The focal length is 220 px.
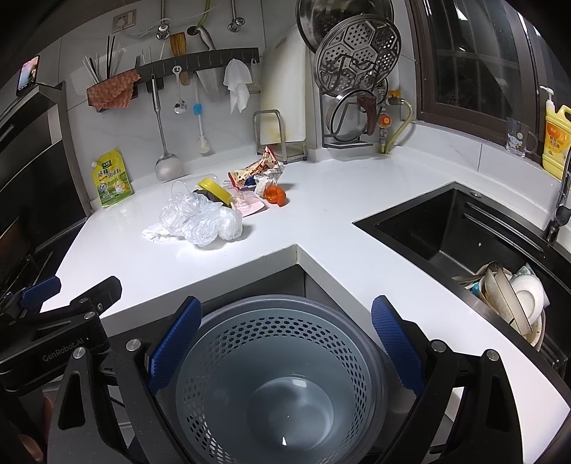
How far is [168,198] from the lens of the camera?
502 millimetres

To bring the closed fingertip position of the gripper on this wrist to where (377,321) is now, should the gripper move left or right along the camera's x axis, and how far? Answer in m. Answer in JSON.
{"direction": "right", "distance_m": 0.046}

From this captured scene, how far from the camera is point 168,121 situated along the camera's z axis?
0.572 meters

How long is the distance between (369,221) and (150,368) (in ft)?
1.085

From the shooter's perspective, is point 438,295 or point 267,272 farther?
point 267,272

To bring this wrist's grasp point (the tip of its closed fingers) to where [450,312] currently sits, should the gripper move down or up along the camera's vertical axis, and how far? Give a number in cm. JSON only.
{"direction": "down", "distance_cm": 3.5}

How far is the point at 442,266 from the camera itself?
0.490 meters

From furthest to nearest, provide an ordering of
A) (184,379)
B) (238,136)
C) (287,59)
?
1. (238,136)
2. (287,59)
3. (184,379)

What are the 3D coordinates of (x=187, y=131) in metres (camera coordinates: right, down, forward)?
(-0.339, -0.385, 0.625)

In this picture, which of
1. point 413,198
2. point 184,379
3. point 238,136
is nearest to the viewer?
point 184,379

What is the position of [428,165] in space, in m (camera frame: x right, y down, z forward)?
(0.462, -0.256, 0.576)

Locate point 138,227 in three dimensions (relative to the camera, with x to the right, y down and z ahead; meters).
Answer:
(-0.317, -0.035, 0.390)

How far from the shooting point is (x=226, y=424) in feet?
0.917

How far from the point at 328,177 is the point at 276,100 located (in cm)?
31.2

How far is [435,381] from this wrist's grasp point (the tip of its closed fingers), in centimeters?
9.4

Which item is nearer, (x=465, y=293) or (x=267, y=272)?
(x=465, y=293)

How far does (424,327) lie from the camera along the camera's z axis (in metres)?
0.166

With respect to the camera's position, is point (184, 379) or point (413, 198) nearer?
point (184, 379)

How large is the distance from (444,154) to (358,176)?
344 mm

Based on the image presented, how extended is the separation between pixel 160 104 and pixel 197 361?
683 mm

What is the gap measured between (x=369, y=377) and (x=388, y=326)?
0.166 metres

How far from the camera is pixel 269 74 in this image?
56.0 cm

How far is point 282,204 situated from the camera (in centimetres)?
39.2

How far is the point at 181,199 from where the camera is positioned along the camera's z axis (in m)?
0.318

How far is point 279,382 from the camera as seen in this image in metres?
0.405

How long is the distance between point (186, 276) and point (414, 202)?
414mm

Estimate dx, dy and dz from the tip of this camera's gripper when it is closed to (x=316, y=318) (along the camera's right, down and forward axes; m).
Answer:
(0.040, 0.068, 0.161)
